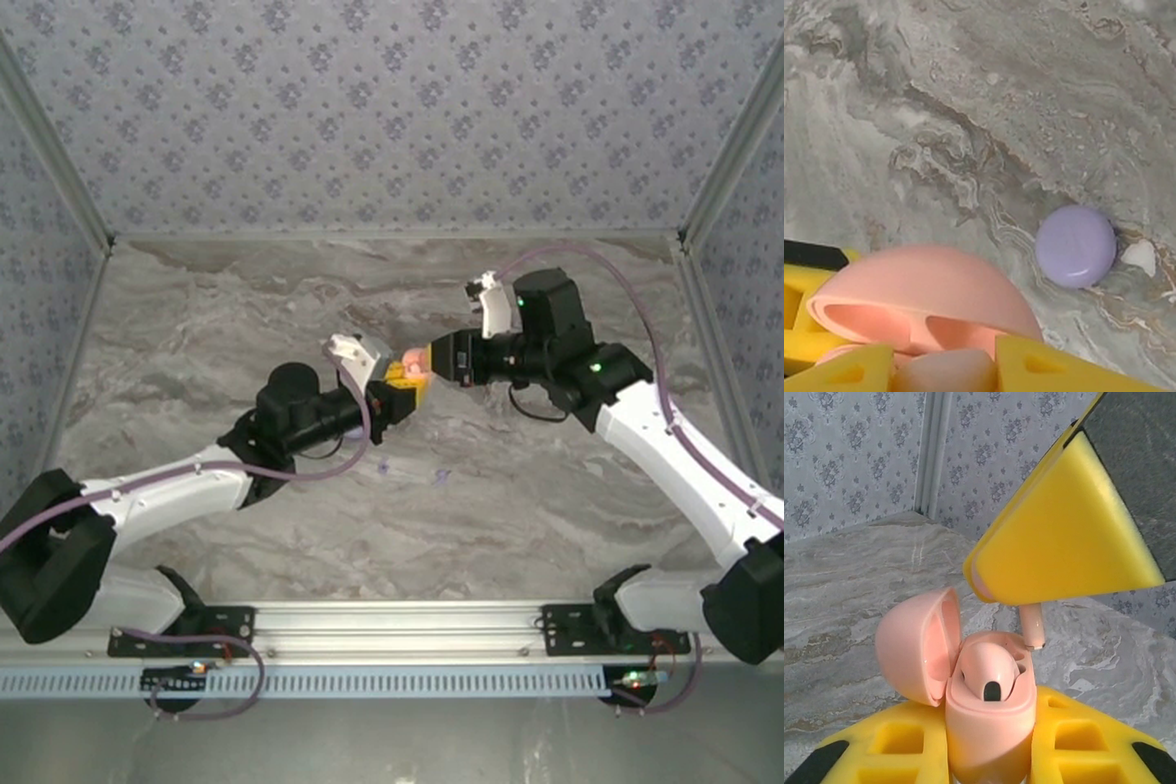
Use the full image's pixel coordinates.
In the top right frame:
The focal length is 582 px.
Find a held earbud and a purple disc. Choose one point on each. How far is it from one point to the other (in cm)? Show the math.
Held earbud: pixel (943, 388), depth ≈ 8.2 cm
Purple disc: pixel (1077, 245), depth ≈ 33.7 cm
Difference in the image plane ≈ 8.3 cm
Depth difference = 33.7 - 8.2 = 25.5 cm
Total distance = sqrt(difference in the image plane^2 + depth difference^2) = sqrt(8.3^2 + 25.5^2) = 26.8 cm
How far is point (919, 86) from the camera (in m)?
0.49
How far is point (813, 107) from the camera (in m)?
0.58
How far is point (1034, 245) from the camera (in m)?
0.38
